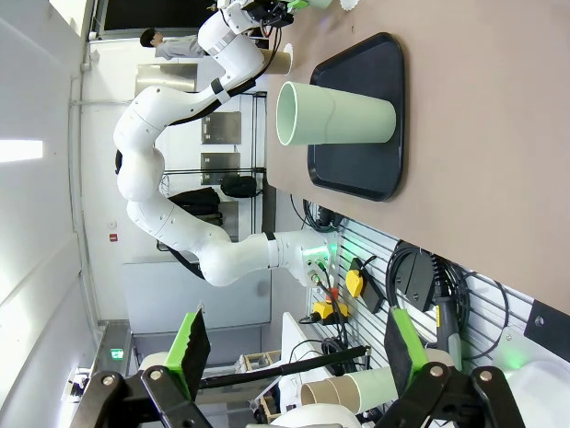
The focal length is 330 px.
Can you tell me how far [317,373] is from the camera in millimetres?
969

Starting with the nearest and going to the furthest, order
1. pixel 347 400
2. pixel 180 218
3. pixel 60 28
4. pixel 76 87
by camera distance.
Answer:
pixel 347 400 < pixel 180 218 < pixel 60 28 < pixel 76 87

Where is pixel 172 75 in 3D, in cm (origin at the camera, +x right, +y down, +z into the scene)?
(-145.6, -180.3, 393.6)

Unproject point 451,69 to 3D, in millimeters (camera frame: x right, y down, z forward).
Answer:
(200, -176, 343)

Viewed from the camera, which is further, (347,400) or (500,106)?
(347,400)

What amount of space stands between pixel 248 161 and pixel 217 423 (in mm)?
3211

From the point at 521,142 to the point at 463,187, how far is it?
0.10m

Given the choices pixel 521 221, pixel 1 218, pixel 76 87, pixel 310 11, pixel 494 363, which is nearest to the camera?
pixel 521 221

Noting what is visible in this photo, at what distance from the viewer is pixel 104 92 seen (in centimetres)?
372.2

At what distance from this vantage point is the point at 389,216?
488 mm

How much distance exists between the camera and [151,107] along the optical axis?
28.55 inches

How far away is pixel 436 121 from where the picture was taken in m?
0.38

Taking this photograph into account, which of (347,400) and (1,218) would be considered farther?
(1,218)

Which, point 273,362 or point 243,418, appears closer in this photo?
point 243,418

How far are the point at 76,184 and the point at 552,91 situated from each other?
449.2cm

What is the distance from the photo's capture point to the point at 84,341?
3513 millimetres

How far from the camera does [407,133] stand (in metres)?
0.44

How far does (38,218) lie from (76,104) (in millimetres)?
1699

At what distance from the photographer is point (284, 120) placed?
47.7 cm

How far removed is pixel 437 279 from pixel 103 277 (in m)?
4.60

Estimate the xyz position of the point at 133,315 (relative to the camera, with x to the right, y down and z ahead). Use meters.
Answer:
(-1.978, 1.311, 3.931)

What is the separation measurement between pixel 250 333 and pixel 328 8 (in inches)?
186.29

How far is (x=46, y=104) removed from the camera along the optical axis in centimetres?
269.1
